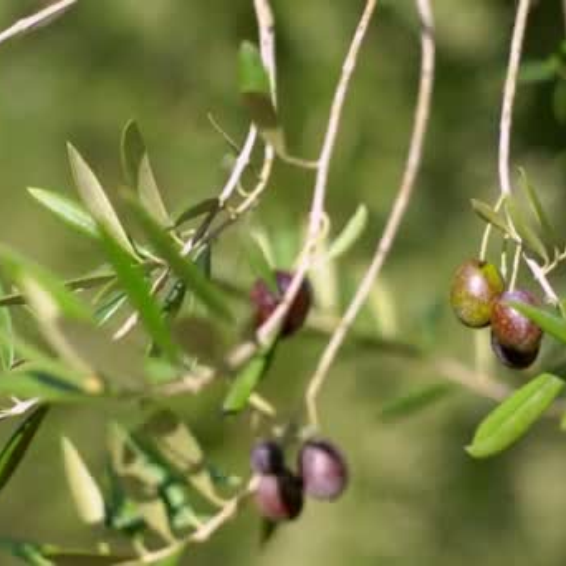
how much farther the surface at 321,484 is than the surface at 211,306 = 149 millimeters
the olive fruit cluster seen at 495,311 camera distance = 634 millimeters
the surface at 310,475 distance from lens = 704 millimeters
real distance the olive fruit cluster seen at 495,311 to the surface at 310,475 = 105 millimeters
